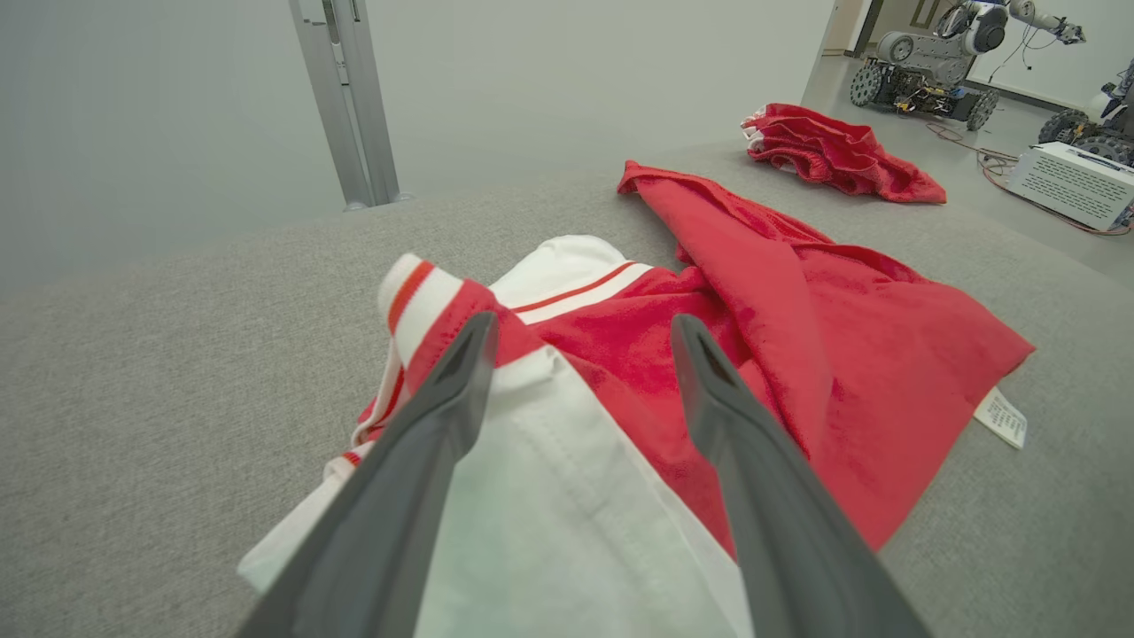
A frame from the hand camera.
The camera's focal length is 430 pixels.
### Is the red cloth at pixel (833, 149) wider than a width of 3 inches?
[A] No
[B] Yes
A

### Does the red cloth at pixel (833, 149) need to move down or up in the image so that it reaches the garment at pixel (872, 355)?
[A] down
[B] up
A

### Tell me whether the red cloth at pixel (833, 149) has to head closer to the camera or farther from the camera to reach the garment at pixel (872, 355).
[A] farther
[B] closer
B

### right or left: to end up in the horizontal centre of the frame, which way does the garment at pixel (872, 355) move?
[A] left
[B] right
A

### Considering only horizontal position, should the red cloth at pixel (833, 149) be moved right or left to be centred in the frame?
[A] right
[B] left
B

